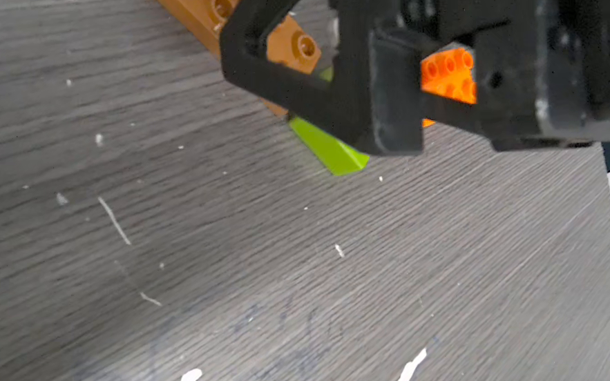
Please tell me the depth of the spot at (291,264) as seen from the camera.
Approximately 19.0 centimeters

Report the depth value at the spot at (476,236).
Approximately 26.6 centimeters

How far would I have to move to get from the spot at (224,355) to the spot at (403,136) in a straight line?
Approximately 10.9 centimeters

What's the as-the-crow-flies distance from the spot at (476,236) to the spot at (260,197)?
Approximately 14.5 centimeters

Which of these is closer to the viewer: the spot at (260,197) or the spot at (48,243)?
The spot at (48,243)

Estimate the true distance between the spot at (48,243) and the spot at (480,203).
Approximately 22.5 centimeters

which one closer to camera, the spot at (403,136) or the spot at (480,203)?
The spot at (403,136)

